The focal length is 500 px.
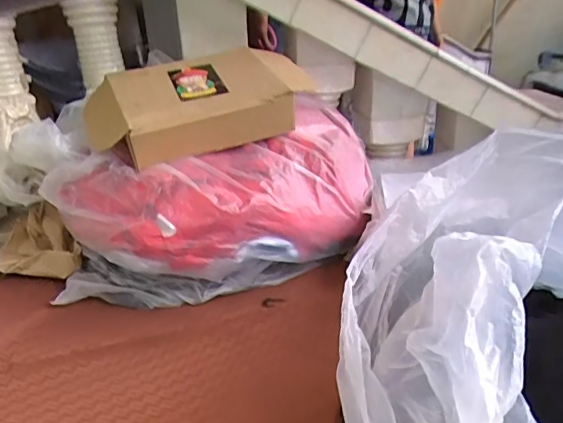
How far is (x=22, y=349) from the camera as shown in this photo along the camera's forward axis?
70.7 cm

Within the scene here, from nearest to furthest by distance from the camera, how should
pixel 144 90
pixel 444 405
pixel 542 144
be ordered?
pixel 444 405 → pixel 542 144 → pixel 144 90

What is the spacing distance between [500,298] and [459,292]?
0.04m

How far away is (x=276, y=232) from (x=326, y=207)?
0.366 ft

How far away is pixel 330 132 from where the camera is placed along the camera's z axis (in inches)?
35.40

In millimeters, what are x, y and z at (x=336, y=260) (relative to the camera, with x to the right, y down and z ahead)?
(99, 88, 885)

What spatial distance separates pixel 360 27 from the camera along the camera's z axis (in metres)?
1.06

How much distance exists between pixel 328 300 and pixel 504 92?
640 millimetres

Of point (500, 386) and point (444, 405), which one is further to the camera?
point (444, 405)

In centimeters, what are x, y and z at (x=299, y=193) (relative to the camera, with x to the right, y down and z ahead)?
(2.8, -2.9, 79.4)

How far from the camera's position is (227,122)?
30.58 inches

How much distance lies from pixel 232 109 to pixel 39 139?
30.2 cm

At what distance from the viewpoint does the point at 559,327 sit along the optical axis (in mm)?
587

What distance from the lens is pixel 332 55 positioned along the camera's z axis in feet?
3.31

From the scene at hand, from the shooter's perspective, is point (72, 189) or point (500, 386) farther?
point (72, 189)

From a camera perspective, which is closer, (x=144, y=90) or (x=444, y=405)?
(x=444, y=405)

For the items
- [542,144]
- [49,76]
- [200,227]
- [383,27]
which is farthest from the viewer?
[49,76]

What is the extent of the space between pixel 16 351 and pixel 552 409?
67.6cm

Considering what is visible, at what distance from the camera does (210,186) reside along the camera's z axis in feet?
2.42

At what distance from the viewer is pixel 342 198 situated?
2.830 feet

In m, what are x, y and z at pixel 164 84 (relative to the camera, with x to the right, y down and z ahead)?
(-0.193, -0.208, 0.814)

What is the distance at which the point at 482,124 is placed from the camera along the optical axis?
1133 mm

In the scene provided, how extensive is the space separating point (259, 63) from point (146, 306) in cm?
45.1
